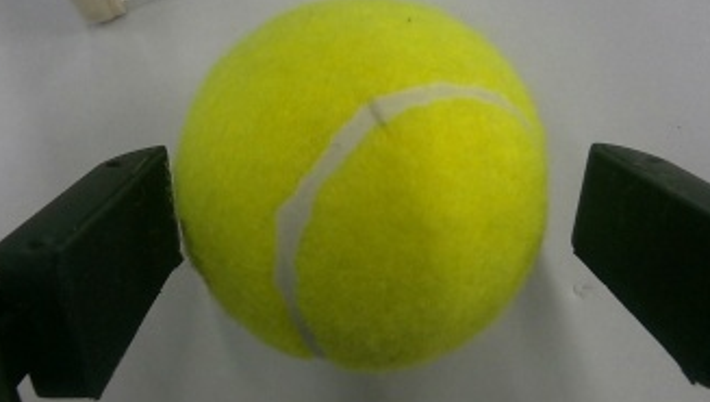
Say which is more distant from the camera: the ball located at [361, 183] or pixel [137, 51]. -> pixel [137, 51]
